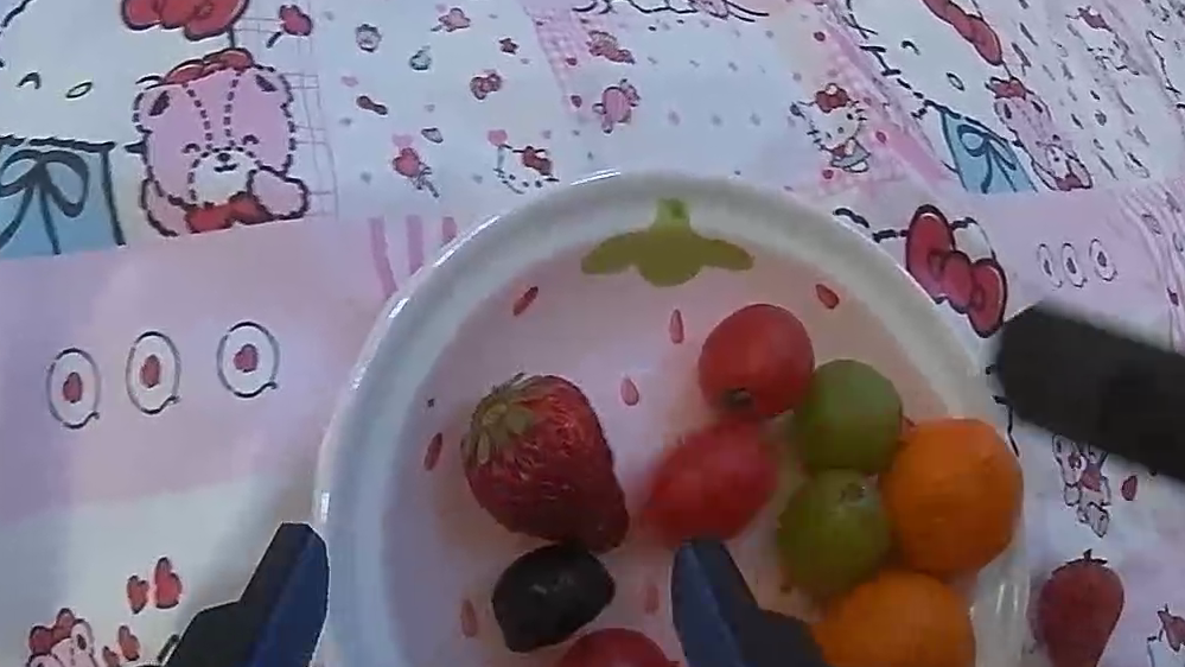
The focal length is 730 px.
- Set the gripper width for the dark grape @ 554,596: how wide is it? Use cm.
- The dark grape @ 554,596: about 2.6 cm.
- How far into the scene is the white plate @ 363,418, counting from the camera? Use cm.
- That's 15.3 cm.
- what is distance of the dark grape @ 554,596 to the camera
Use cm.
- I'd say 15.1 cm.
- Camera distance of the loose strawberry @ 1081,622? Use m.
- 0.161 m, roughly.
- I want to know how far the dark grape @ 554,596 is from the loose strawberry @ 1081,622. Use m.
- They're about 0.171 m apart.
